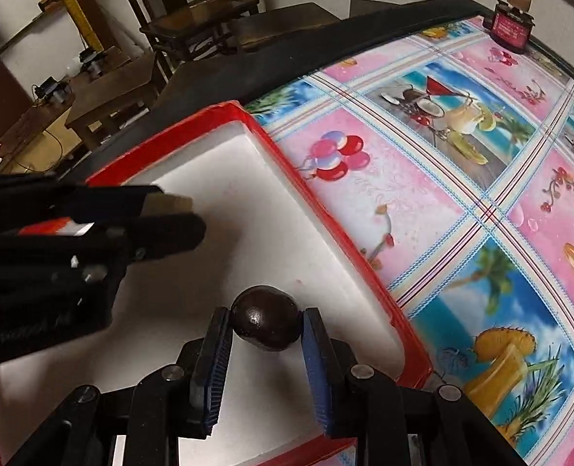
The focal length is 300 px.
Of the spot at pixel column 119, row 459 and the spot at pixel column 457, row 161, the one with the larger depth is the spot at pixel column 457, row 161.
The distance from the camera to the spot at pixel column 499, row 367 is twelve centimetres.
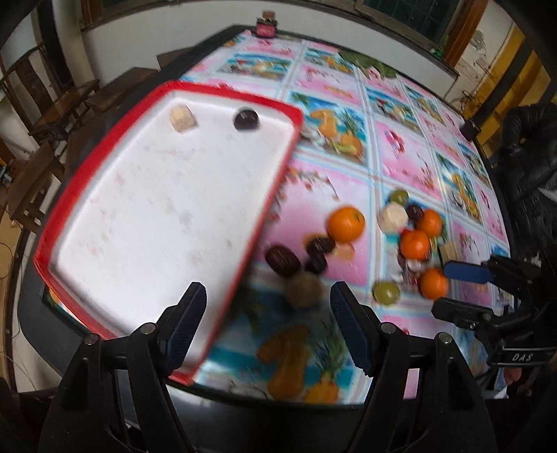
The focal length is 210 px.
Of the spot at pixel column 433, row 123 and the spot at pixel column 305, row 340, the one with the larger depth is the spot at pixel column 433, row 123.
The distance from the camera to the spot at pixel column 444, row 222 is twenty-four centimetres.
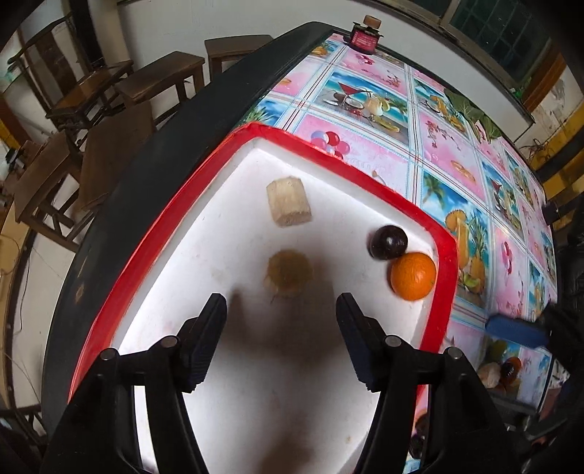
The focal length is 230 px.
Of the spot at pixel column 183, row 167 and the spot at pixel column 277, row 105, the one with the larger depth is the spot at pixel column 277, row 105.
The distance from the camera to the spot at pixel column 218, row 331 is ten centimetres.
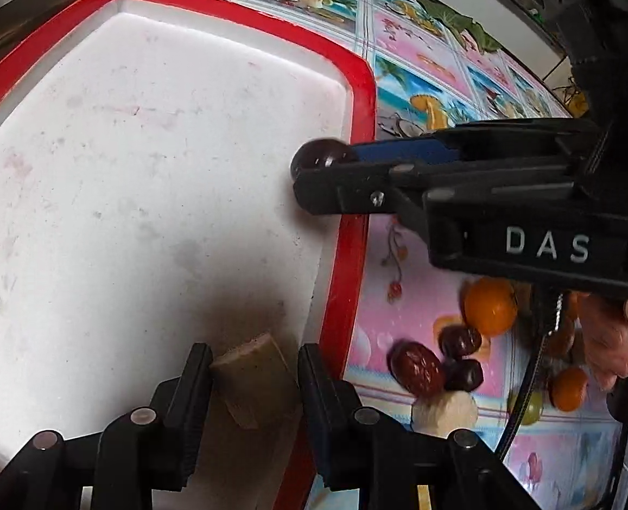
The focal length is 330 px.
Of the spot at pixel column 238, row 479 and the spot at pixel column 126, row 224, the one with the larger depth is the spot at pixel column 126, row 224.
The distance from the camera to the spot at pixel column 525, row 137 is eleven centimetres.
